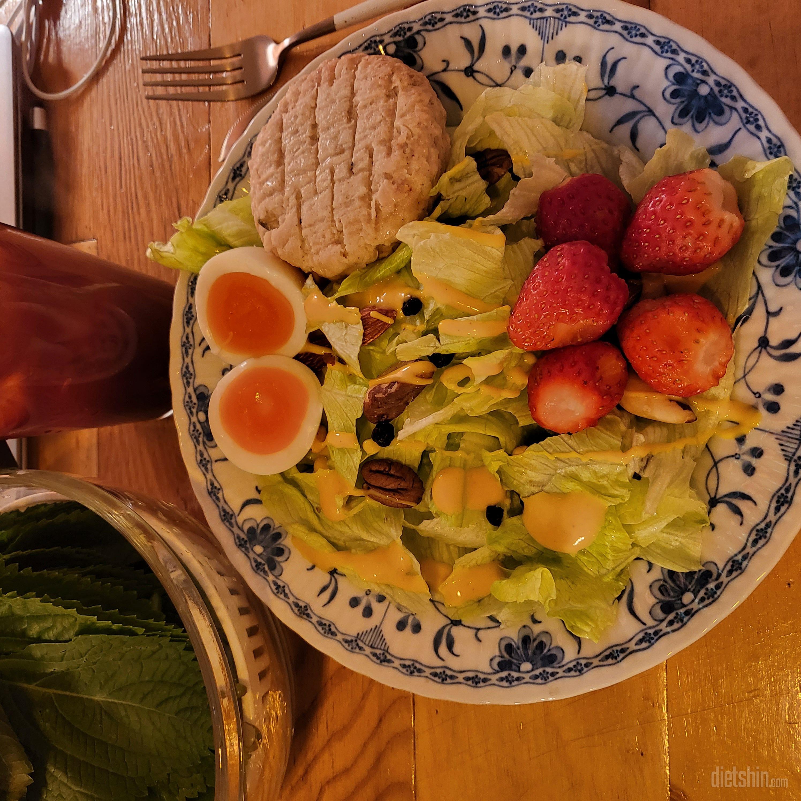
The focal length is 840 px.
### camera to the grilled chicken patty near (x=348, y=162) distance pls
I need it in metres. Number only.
0.308

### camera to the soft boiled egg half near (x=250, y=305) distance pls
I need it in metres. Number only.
0.330

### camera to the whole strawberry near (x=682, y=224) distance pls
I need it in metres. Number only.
0.267

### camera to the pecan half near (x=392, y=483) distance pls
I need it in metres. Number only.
0.320

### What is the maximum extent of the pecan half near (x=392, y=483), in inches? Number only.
1.0

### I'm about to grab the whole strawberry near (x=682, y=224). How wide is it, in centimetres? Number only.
4.3

